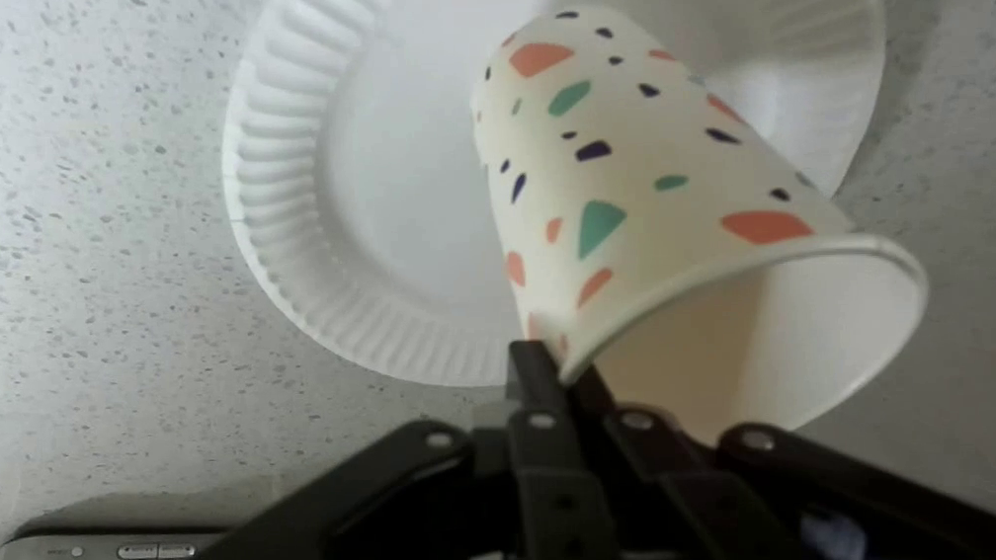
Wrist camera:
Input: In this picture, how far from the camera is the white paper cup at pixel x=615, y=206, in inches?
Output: 6.0 inches.
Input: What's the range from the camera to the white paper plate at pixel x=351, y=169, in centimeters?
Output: 25.2 centimeters.
